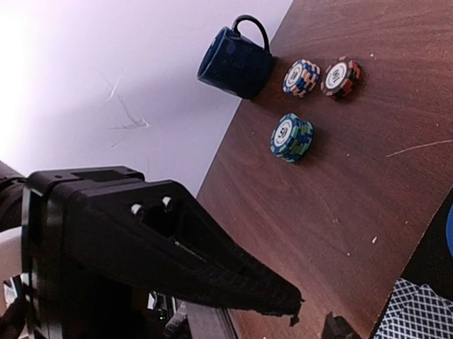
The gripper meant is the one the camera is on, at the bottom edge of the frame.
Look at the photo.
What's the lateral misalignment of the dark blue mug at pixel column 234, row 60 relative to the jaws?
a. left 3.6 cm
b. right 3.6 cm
a.

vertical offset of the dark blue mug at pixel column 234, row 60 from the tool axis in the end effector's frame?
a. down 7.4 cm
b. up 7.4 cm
b.

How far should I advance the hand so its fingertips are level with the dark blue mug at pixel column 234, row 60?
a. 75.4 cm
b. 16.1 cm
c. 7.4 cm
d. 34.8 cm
d.

